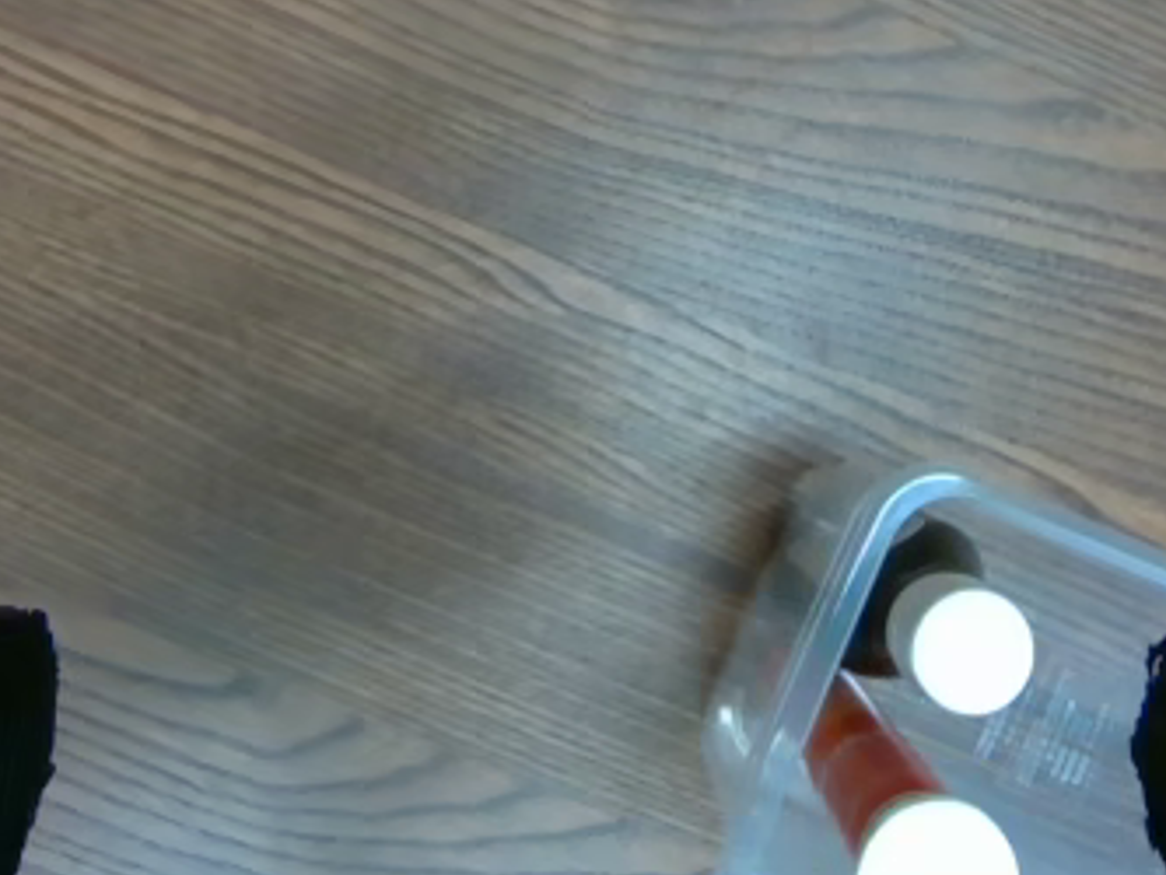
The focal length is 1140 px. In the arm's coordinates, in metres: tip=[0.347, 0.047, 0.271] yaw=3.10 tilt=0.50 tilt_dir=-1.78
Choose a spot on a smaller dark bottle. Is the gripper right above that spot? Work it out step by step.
Smaller dark bottle: pixel (943, 635)
Going straight down, the gripper lands at: (511, 410)
Offset right in the picture ~ 0.098 m
Offset up in the picture ~ -0.044 m
Picture right, in the arm's axes = (cos(yaw), sin(yaw)) = (cos(3.10), sin(3.10)) = (-0.999, 0.042)
Picture up, in the arm's axes = (-sin(yaw), cos(yaw)) = (-0.042, -0.999)
Move = offset right * picture right + offset up * picture up = 0.098 * (-0.999, 0.042) + (-0.044) * (-0.042, -0.999) = (-0.096, 0.048) m
Target = tip + move = (0.347, 0.047) + (-0.096, 0.048) = (0.251, 0.095) m
Distance to move = sqrt((-0.096)**2 + 0.048**2) = 0.107 m
Lined up (within 0.02 m)? 0.107 >= 0.02, so no
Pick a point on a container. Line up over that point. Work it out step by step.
Container: pixel (1034, 761)
Going straight down, the gripper lands at: (511, 410)
Offset right in the picture ~ 0.177 m
Offset up in the picture ~ -0.119 m
Picture right, in the arm's axes = (cos(yaw), sin(yaw)) = (cos(3.10), sin(3.10)) = (-0.999, 0.042)
Picture up, in the arm's axes = (-sin(yaw), cos(yaw)) = (-0.042, -0.999)
Move = offset right * picture right + offset up * picture up = 0.177 * (-0.999, 0.042) + (-0.119) * (-0.042, -0.999) = (-0.172, 0.126) m
Target = tip + move = (0.347, 0.047) + (-0.172, 0.126) = (0.175, 0.173) m
Distance to move = sqrt((-0.172)**2 + 0.126**2) = 0.213 m
Lined up before the move (within 0.02 m)? 0.213 >= 0.02, so no
